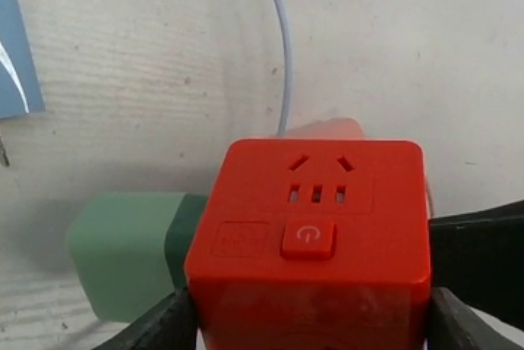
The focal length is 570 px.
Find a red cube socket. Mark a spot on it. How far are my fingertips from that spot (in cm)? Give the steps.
Where the fingertips would meet: pixel (314, 298), depth: about 14.8 cm
Red cube socket: pixel (309, 264), depth: about 13.4 cm
Ahead = object depth - fingertip depth = 13.4 - 14.8 = -1.4 cm
Right of the fingertips: about 0.0 cm
Down from the fingertips: about -1.0 cm
Distance = sqrt(ahead^2 + right^2 + down^2) = sqrt((-1.4)^2 + 0.0^2 + (-1.0)^2) = 1.7 cm
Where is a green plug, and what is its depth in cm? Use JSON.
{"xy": [129, 239], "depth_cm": 16.1}
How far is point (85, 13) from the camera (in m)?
0.206
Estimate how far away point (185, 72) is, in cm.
23.4
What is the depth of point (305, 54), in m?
0.274
